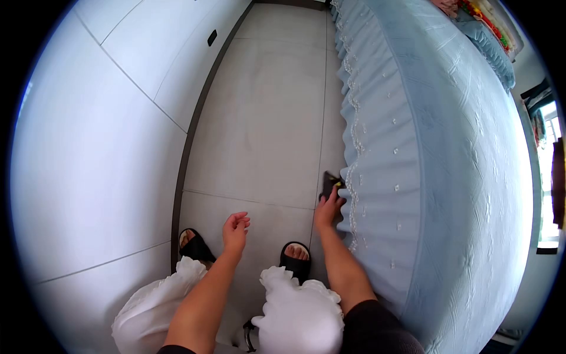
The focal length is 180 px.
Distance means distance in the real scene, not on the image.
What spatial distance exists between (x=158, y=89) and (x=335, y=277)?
0.599m

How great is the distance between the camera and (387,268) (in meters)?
0.287

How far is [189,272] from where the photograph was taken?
14.36 inches

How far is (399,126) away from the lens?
31.5 cm

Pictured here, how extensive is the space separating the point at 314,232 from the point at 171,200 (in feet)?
1.610

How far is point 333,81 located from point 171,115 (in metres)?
0.654

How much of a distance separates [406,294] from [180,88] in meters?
0.722

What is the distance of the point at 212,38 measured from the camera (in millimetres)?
459

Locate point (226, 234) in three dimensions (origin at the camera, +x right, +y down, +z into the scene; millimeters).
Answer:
(-160, 129, 427)

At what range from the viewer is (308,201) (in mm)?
654

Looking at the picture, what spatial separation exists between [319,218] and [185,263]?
0.415 meters

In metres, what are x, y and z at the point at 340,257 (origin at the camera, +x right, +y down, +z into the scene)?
(0.116, 0.169, 0.379)

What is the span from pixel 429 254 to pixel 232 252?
15.52 inches

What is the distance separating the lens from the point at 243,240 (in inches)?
17.15

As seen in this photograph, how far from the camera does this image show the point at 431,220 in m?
0.218

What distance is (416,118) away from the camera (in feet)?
0.873

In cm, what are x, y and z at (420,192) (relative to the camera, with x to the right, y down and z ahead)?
(22.7, 1.6, 25.4)

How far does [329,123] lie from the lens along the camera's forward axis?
0.677 meters
